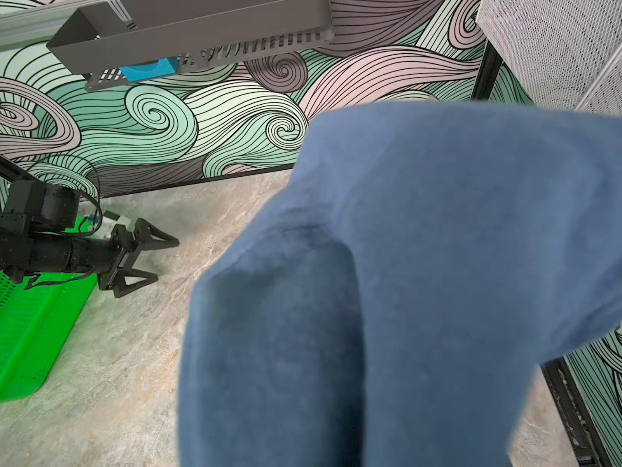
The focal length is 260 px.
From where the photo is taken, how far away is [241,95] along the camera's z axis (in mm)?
600

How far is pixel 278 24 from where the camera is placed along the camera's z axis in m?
0.353

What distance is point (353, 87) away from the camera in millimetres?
576

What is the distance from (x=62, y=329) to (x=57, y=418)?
156 mm

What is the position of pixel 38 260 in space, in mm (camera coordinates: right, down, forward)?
(-417, 38, 449)

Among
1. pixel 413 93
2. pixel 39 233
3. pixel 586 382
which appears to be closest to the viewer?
pixel 586 382

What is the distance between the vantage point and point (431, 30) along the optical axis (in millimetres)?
481

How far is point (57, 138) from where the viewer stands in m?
0.694

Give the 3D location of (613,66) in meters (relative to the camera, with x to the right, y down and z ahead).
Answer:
(0.283, -0.145, 0.215)

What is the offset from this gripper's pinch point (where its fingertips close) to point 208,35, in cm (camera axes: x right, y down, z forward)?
(-14.7, -30.0, 27.2)

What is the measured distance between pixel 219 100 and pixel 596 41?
62.2 cm

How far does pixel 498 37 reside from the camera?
31.7cm

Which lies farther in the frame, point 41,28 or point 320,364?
point 41,28

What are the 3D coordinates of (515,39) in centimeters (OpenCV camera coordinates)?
(24.8, -22.0, 29.1)

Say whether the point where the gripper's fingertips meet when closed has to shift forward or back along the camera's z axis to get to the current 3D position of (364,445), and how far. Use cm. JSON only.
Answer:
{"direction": "back", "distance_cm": 3.6}

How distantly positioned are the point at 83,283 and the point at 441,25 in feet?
2.957

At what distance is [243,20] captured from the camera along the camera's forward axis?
1.157 feet

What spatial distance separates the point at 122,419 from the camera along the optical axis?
1.688 ft

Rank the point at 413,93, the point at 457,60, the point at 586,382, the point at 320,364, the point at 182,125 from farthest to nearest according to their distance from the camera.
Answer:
the point at 182,125, the point at 413,93, the point at 457,60, the point at 586,382, the point at 320,364

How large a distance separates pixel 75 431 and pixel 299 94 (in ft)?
2.455

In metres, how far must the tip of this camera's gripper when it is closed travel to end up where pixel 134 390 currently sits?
0.597

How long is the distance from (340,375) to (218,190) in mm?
728

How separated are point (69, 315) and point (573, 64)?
921 mm

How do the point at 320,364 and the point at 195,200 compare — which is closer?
the point at 320,364

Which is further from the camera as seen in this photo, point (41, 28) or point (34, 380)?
point (34, 380)

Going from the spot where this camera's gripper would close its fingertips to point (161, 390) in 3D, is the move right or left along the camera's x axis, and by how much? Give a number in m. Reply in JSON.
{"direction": "left", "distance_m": 0.286}

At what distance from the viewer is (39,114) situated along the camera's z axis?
645 millimetres
